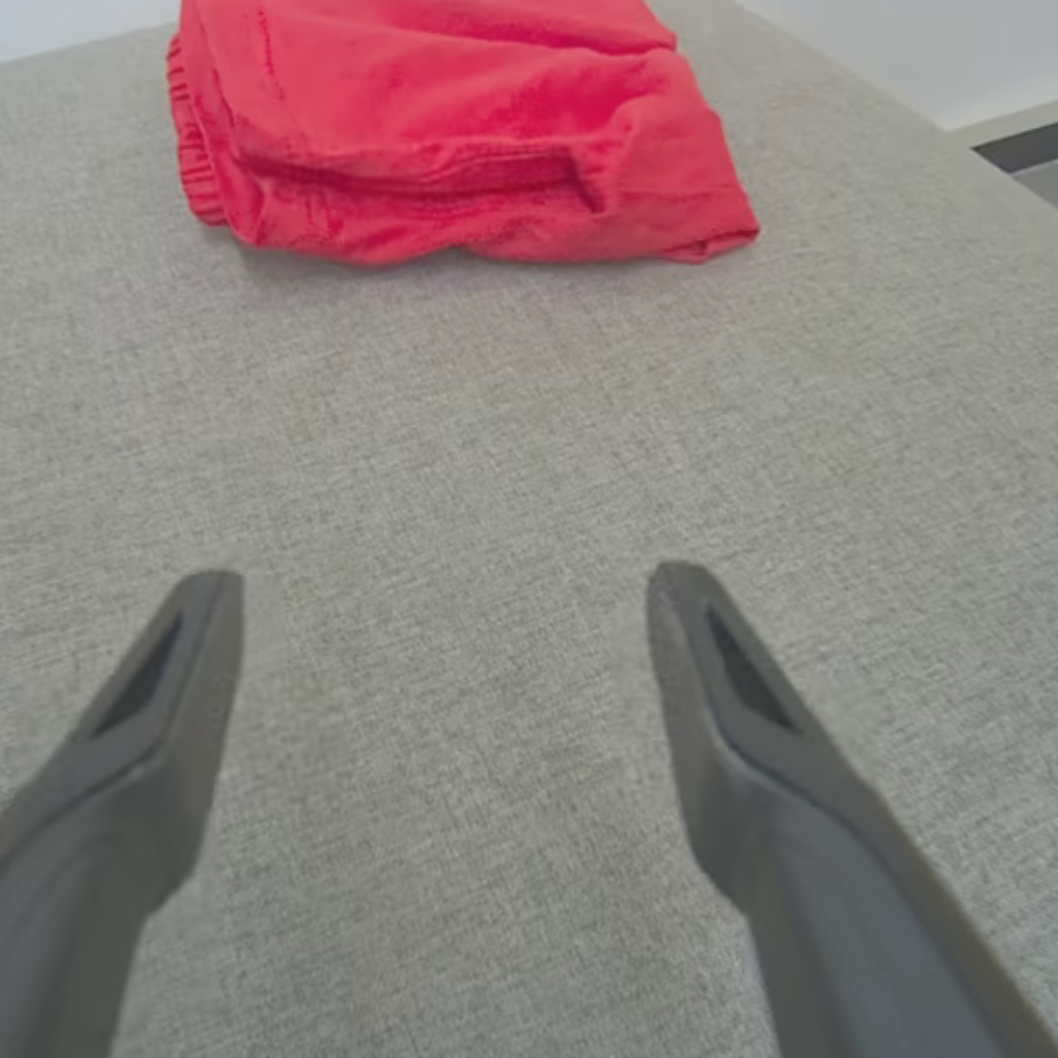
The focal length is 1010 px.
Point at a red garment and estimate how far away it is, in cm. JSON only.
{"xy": [428, 100], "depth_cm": 28.1}
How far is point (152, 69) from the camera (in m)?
0.39
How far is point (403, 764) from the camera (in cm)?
19.4
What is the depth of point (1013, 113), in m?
0.84
